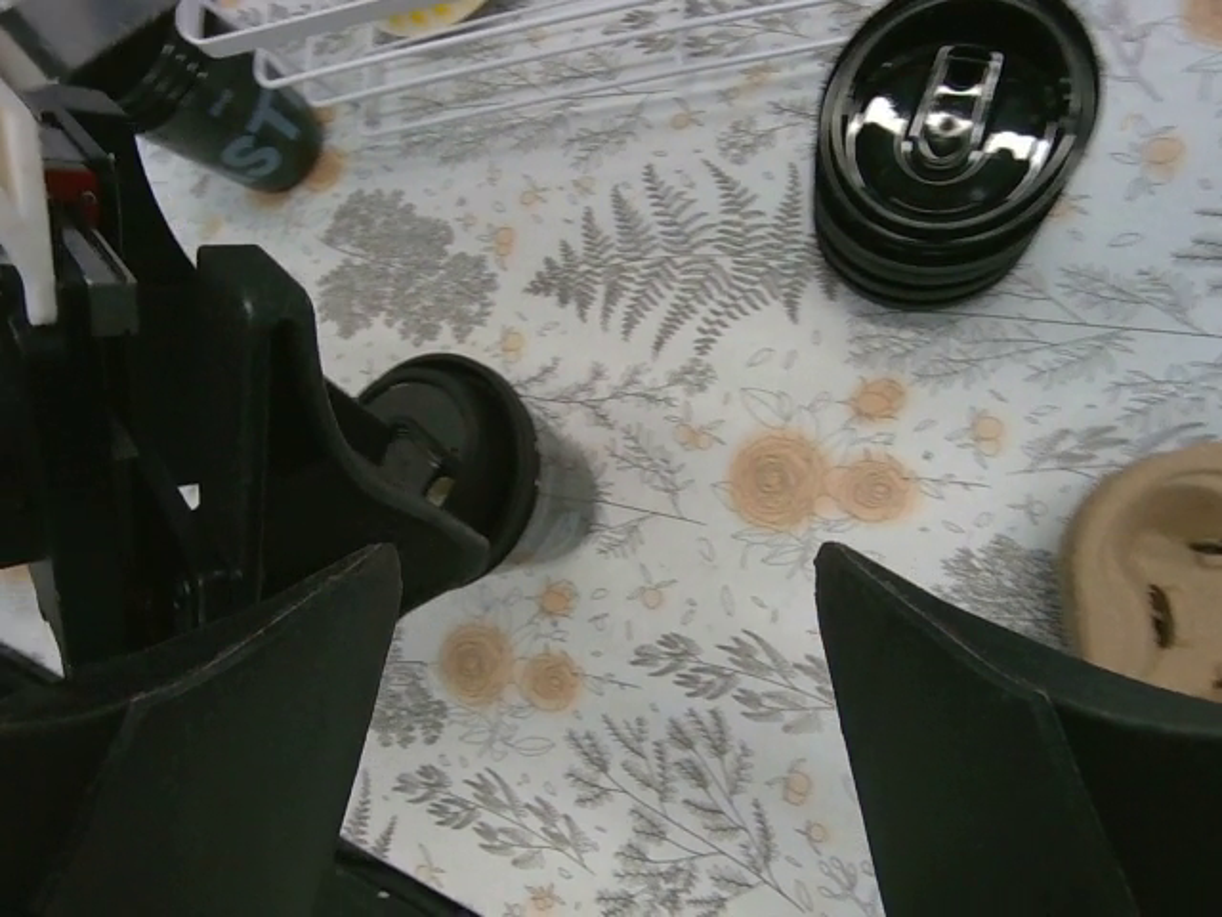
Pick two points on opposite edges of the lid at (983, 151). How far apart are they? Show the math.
Physical size: about 8.5 cm
Opposite edges: (818, 151), (1081, 151)
Size in the image = 1081 - 818 = 263 px
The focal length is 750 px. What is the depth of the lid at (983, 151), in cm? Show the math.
Depth = focal length * physical size / size in the image = 750 * 8.5 / 263 = 24.2 cm
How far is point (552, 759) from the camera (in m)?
0.350
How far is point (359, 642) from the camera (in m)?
0.126
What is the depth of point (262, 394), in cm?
12.1
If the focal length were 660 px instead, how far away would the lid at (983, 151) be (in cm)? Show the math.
Depth = focal length * physical size / size in the image = 660 * 8.5 / 263 = 21.3 cm
